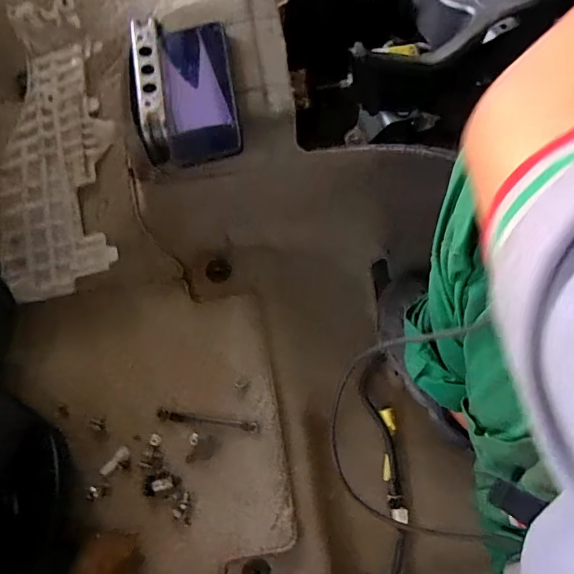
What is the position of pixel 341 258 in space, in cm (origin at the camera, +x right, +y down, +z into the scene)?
(7.9, -4.0, 63.8)

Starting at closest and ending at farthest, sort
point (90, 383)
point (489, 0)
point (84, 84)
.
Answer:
point (489, 0)
point (90, 383)
point (84, 84)

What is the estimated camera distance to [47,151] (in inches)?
25.30

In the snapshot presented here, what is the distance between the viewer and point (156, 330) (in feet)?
2.021

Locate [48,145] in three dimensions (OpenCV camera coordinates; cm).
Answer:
(-33.7, -19.9, 64.5)

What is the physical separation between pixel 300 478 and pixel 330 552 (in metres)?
0.100

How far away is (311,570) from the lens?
52.8 cm

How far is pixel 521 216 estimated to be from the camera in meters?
0.139

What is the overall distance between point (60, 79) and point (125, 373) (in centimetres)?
43.8

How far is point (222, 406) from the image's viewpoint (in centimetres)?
56.9

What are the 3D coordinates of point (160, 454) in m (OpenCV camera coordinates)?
(-0.166, 0.220, 0.569)

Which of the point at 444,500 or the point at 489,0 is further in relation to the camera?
the point at 444,500

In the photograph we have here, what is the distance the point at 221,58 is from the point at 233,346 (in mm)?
340

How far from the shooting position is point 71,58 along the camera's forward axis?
2.209ft

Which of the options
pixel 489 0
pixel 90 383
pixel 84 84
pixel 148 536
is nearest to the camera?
pixel 489 0

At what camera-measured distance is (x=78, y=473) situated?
1.828ft

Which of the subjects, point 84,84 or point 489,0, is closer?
point 489,0

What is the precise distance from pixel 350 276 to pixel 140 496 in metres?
0.409

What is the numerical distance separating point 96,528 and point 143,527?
5.8 centimetres

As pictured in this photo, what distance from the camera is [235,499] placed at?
1.764ft

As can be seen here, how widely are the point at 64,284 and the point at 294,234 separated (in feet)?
1.028

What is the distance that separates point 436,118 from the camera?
568 millimetres

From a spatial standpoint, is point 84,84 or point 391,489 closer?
point 391,489
